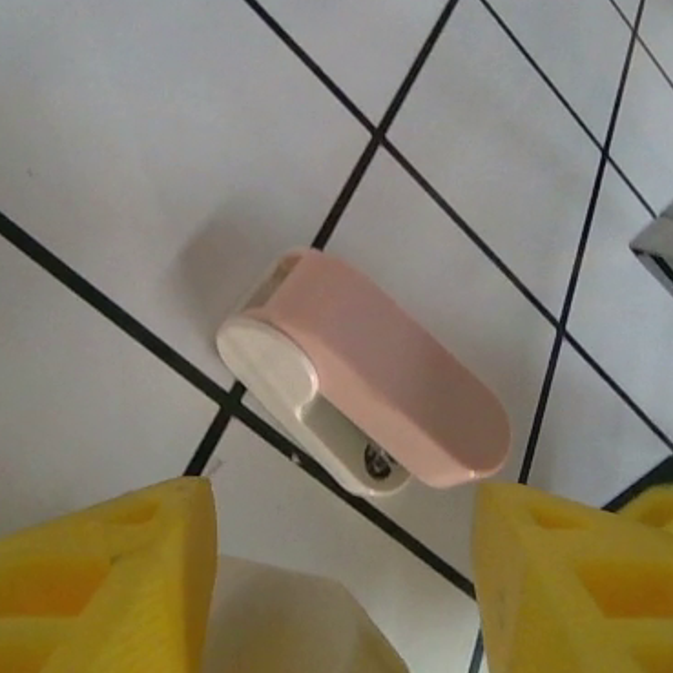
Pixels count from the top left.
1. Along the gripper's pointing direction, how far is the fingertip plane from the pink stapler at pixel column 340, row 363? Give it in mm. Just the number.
57
